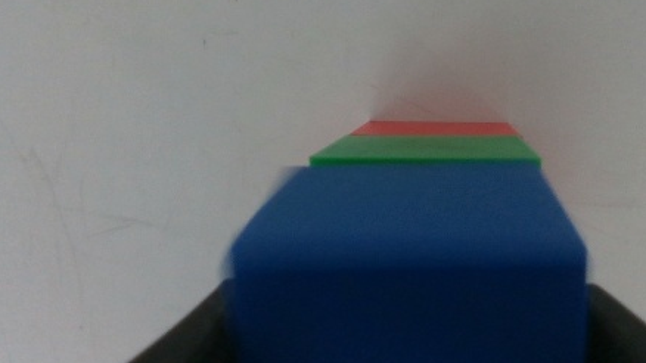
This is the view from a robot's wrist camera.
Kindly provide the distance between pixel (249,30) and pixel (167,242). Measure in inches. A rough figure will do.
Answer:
My estimate is 3in.
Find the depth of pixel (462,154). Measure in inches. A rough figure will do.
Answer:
6in or so.
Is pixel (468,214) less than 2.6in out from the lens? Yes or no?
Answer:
No
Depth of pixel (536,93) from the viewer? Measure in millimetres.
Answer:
About 232mm.
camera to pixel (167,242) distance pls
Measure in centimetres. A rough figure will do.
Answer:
Roughly 26cm from the viewpoint.
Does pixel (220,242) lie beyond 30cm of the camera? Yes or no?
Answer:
No
